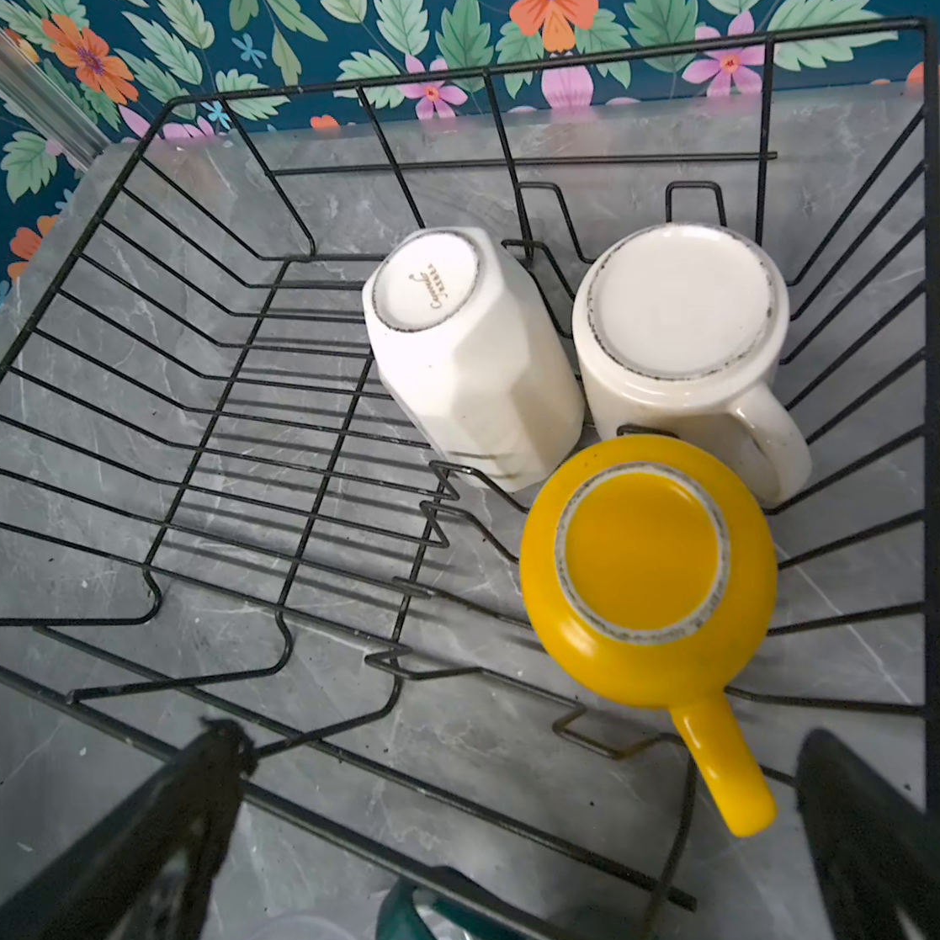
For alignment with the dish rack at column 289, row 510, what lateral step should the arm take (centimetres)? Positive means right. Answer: -13.3
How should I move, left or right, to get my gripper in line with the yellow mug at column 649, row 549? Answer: right
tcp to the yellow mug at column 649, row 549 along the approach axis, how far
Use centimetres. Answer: 7.4
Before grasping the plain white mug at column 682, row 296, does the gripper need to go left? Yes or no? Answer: No.
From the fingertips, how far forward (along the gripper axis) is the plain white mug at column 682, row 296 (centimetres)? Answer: 15.6
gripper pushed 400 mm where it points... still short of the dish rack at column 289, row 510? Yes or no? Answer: No.
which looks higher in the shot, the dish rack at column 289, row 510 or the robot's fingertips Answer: The dish rack at column 289, row 510.
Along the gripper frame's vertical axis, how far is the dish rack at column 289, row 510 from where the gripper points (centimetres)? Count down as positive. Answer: 10.9
